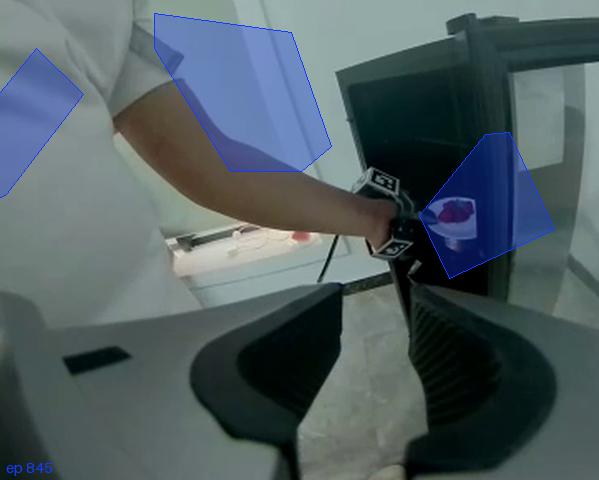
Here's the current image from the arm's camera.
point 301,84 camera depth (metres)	0.828
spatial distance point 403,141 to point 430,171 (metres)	0.115
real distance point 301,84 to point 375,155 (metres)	0.519
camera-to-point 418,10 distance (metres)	0.574
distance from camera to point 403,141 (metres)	0.501
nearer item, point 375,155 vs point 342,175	point 375,155
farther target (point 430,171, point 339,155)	point 339,155
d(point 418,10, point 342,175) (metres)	0.727
